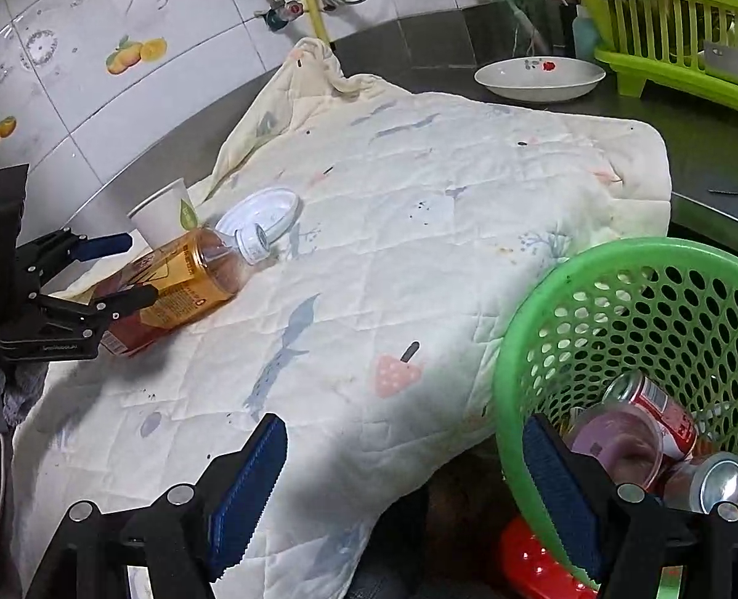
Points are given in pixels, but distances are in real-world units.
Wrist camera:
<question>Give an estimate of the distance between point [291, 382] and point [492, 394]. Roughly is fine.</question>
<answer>5 in</answer>
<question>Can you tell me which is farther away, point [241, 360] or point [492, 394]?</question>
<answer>Point [241, 360]</answer>
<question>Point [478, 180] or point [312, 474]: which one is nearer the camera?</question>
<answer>Point [312, 474]</answer>
